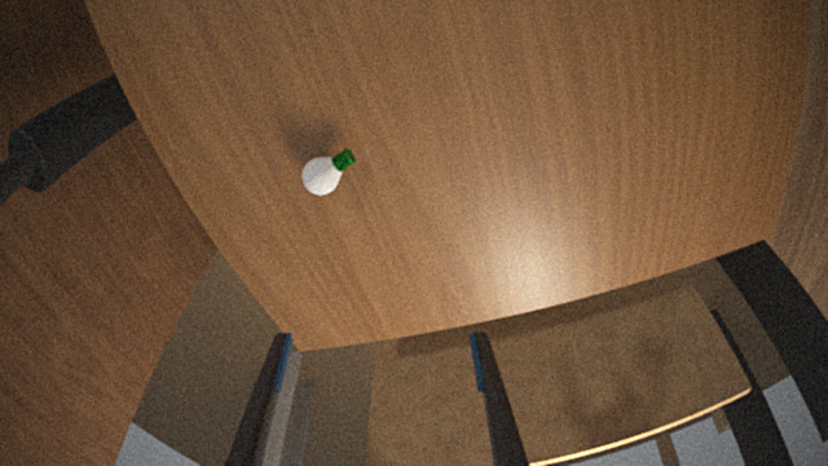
Determine whether the gripper is lined up with the bulb at (326, 171) to a tolerance of 0.02 m.
(1) Yes
(2) No
Answer: (2)
Is the gripper currently to the right of the spot at (512, 201), so that it must move left?
(1) No
(2) Yes
Answer: (1)
How far does the hand have to reach forward to get level with the bulb at (326, 171)?
(1) 0.277 m
(2) 0.170 m
Answer: (2)
Measure the gap from the fingertips to the spot at (352, 330).
(1) 1.143 m
(2) 0.604 m
(3) 2.162 m
(4) 0.320 m
Answer: (4)
What depth would a depth sensor at the camera report for the spot at (643, 201)?
(1) 0.314 m
(2) 0.573 m
(3) 1.898 m
(4) 1.043 m
Answer: (1)
